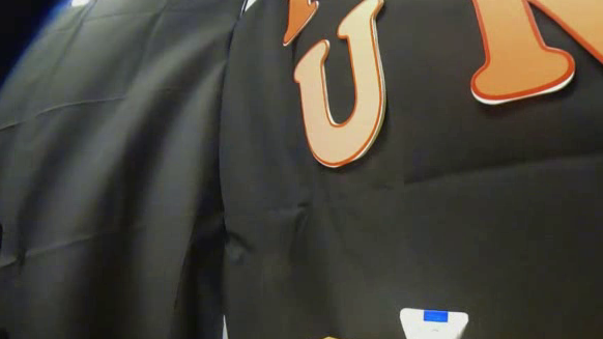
1. What is the depth value of the point at <196, 295>? Roughly is fine. Reply in plain English.
That's 751 mm.
2. What is the depth value of the point at <214, 254>? Roughly is fine. Reply in plain English.
That's 810 mm.
3. What is the depth value of the point at <442, 151>? Roughly is fine. Reply in plain English.
That's 368 mm.
